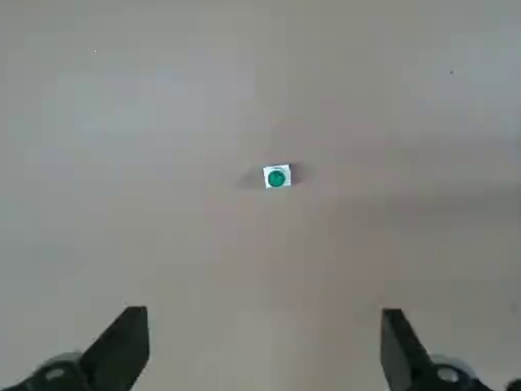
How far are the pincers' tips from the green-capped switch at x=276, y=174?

41 centimetres in a straight line.

